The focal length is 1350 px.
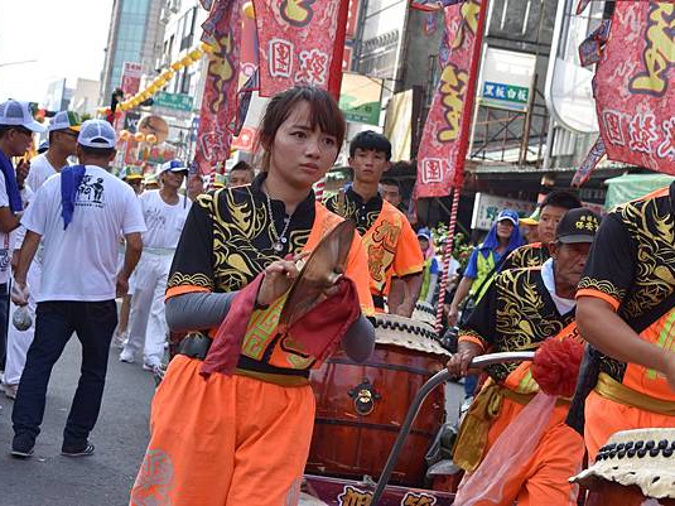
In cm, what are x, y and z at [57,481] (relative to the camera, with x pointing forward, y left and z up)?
(777, 162, -132)

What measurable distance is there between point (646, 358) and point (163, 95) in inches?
2250

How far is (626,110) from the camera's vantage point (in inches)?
334

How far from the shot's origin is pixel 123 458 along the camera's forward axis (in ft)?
28.6

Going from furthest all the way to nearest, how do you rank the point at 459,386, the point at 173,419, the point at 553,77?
the point at 553,77, the point at 459,386, the point at 173,419

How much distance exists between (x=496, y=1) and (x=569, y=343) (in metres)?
32.9

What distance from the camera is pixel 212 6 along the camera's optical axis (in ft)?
50.3

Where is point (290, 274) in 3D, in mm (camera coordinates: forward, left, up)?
(3883, 135, -62)

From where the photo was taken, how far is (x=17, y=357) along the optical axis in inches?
419

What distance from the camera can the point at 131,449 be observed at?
29.8 ft

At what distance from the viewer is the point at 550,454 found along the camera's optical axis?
19.0 feet

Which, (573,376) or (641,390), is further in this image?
(573,376)

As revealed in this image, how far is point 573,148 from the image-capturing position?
90.1 ft

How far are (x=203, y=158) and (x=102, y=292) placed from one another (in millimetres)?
7555

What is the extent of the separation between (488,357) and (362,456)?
1754 millimetres

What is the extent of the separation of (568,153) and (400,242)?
19.4 metres

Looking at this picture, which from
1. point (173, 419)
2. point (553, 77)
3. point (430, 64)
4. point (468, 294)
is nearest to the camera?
point (173, 419)

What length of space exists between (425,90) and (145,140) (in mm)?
19876

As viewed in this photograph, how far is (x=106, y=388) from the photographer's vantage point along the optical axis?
11890 mm

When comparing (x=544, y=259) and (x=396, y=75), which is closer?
(x=544, y=259)

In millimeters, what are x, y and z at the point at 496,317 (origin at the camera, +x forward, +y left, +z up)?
(6287, -742, -300)

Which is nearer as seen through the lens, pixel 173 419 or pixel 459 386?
pixel 173 419

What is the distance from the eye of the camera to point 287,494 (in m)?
4.12
